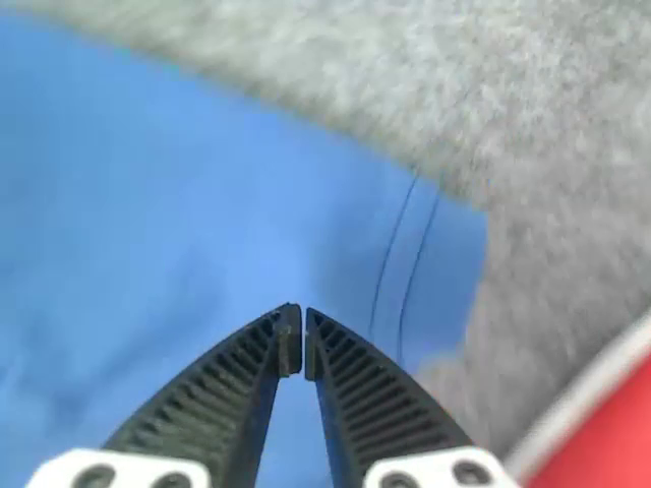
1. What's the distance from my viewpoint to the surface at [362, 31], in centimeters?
14.8 centimeters
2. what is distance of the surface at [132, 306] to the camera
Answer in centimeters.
16.9 centimeters
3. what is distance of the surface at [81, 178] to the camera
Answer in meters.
0.162 meters
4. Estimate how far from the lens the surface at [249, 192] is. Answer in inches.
6.2 inches
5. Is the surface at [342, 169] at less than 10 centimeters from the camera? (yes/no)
No
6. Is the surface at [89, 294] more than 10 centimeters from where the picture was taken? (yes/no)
Yes
